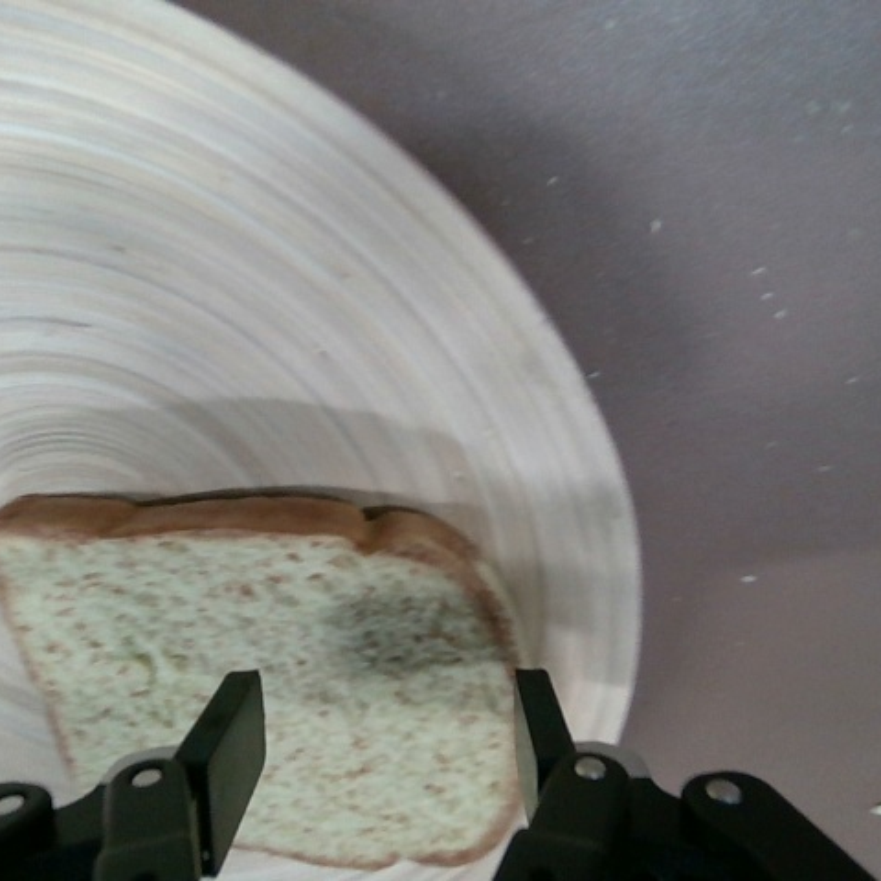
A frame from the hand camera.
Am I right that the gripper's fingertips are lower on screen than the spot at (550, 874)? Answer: No.
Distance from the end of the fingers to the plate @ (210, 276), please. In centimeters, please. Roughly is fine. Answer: The plate @ (210, 276) is 11 centimeters away.
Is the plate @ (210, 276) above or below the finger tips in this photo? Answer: The plate @ (210, 276) appears above the finger tips in the photo.
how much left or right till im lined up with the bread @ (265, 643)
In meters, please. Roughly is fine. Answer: Roughly 0.03 meters to the left.
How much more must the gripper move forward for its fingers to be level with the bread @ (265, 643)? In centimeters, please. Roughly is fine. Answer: 2 centimeters from the fingertips.
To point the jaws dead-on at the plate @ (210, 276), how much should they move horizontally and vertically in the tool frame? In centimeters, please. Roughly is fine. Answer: Shift 4 centimeters to the left and 10 centimeters up.
